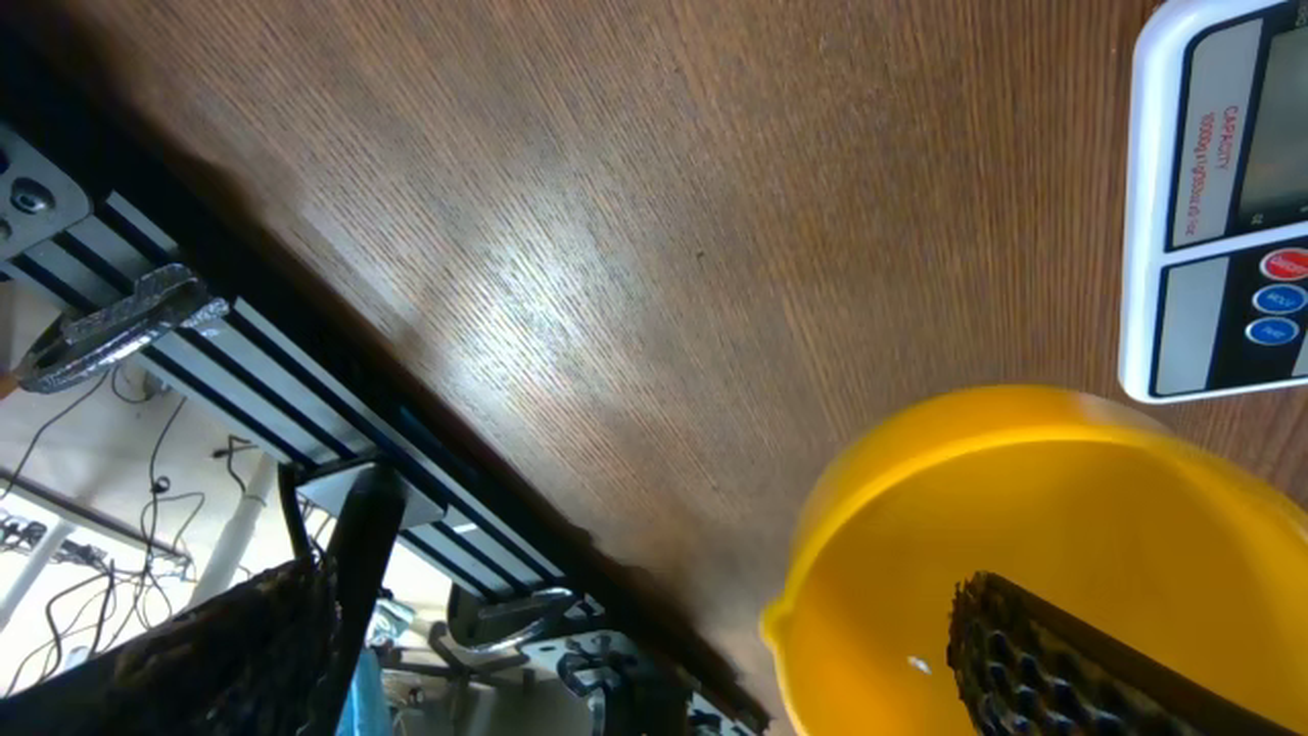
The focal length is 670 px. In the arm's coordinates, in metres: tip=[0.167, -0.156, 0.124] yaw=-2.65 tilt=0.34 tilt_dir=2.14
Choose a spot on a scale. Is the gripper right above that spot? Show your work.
Scale: pixel (1215, 287)
Where the gripper would land: (642, 146)
Error right in the picture ≈ 0.177 m
Error up in the picture ≈ -0.034 m
Picture right, in the arm's axes = (cos(yaw), sin(yaw)) = (cos(-2.65), sin(-2.65)) = (-0.882, -0.472)
Picture up, in the arm's axes = (-sin(yaw), cos(yaw)) = (0.472, -0.882)
Move = error right × picture right + error up × picture up = 0.177 × (-0.882, -0.472) + (-0.034) × (0.472, -0.882) = (-0.172, -0.054) m
New position = tip + move = (0.167, -0.156) + (-0.172, -0.054) = (-0.005, -0.210) m
Distance to move = √((-0.172)² + (-0.054)²) = 0.180 m
Lined up (within 0.02 m)? 0.180 ≥ 0.02, so no
